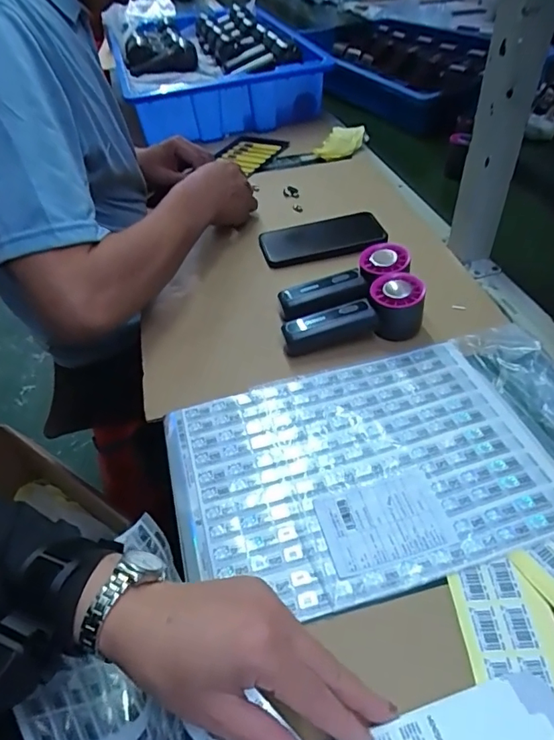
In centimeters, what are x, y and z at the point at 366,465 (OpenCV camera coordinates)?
(8.1, 8.6, 44.8)

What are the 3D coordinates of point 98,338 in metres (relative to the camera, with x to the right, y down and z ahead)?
(-0.263, -0.047, 0.732)

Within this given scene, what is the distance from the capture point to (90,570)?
30.9 cm

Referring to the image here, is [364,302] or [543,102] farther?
[543,102]

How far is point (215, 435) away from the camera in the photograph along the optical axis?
18.79 inches

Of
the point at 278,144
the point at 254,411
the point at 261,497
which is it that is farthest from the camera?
the point at 278,144

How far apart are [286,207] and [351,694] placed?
0.679m

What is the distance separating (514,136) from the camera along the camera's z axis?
0.570m

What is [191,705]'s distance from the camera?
269mm

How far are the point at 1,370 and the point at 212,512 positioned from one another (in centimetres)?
155.9

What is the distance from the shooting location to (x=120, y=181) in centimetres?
65.3

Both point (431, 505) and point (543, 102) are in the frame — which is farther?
point (543, 102)

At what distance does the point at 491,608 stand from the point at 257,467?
0.698ft

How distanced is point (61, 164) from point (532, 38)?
46.9cm

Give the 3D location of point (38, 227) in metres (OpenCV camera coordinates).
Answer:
(-0.220, -0.131, 0.459)

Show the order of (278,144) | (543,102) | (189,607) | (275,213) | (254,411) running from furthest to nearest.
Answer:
(543,102) → (278,144) → (275,213) → (254,411) → (189,607)

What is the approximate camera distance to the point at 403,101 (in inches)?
37.69

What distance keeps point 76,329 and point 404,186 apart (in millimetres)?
565

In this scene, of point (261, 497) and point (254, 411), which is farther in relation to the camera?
point (254, 411)

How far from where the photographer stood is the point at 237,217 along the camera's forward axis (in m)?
0.731

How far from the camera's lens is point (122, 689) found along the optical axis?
1.240ft

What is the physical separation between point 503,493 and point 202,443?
0.268 m

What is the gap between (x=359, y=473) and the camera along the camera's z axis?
1.456 feet
